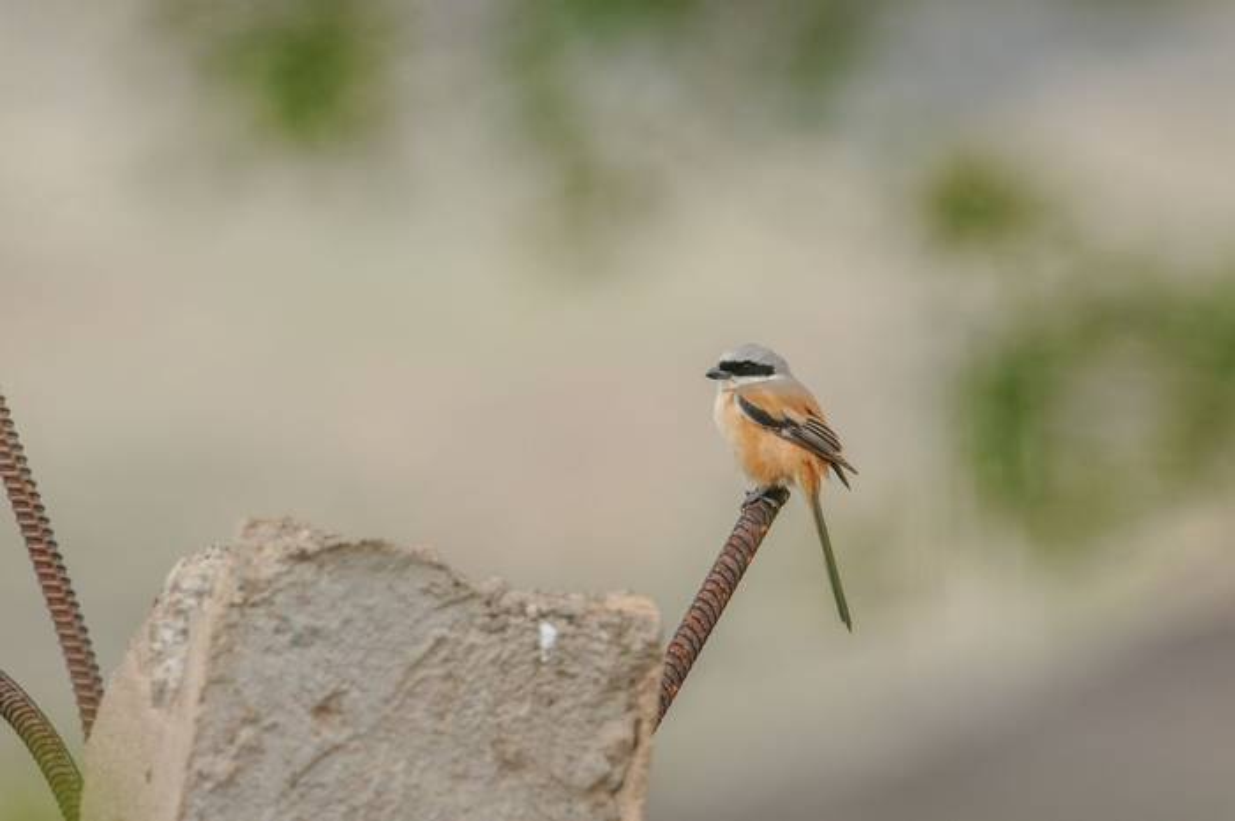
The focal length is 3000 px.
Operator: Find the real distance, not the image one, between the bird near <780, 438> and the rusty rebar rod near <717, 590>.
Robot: In the real scene, the bird near <780, 438> and the rusty rebar rod near <717, 590> are separated by 1.7 feet, point to point.
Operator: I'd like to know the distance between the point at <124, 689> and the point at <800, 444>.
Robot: The distance of the point at <124, 689> from the point at <800, 444> is about 2.5 feet.
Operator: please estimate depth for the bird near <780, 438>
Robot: The depth of the bird near <780, 438> is 7.5 feet.
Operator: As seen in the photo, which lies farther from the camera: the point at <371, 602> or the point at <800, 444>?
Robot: Comparing how far the point at <371, 602> and the point at <800, 444> are from the camera, the farther is the point at <800, 444>.
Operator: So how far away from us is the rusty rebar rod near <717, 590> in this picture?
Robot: In camera coordinates, the rusty rebar rod near <717, 590> has a depth of 5.8 feet.
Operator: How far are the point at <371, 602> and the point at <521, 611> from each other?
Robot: The distance of the point at <371, 602> from the point at <521, 611> is about 0.3 feet.
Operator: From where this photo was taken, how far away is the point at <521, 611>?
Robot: From where the picture was taken, the point at <521, 611> is about 5.2 feet away.
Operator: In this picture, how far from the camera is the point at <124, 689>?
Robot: The depth at the point at <124, 689> is 5.5 feet.
